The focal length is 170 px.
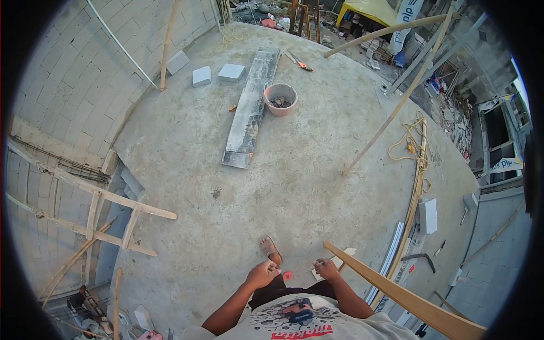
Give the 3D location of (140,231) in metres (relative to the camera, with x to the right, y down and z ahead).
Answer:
(-1.292, 0.578, 1.293)

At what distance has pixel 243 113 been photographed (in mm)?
1414

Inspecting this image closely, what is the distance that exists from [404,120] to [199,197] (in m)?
2.204

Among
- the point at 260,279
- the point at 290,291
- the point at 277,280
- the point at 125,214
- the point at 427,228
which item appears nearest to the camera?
the point at 260,279

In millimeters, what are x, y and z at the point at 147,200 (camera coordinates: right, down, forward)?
(-1189, 266, 1357)

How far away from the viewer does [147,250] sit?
4.093 ft

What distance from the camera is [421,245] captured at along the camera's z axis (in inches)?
43.66

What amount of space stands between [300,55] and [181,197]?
1.869 meters

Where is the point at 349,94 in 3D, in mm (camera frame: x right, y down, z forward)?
(792, -790, 1493)

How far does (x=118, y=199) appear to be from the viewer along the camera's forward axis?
2.746 feet

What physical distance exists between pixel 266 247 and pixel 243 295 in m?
0.817

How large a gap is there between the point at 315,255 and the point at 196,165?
4.079ft

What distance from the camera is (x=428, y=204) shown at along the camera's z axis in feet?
3.499

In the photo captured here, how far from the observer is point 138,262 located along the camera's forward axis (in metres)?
1.212

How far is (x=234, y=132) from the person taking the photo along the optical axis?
4.549ft

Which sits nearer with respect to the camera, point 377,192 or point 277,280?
point 277,280

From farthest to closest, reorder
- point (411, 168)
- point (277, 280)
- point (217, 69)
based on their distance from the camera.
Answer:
point (217, 69) → point (411, 168) → point (277, 280)

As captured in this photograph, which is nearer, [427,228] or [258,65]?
[427,228]

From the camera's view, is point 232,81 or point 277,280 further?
point 232,81

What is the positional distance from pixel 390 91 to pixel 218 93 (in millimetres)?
1899

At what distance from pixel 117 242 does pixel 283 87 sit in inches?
74.07

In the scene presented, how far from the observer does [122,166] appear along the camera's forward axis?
5.156 feet

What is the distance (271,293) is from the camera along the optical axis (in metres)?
0.587
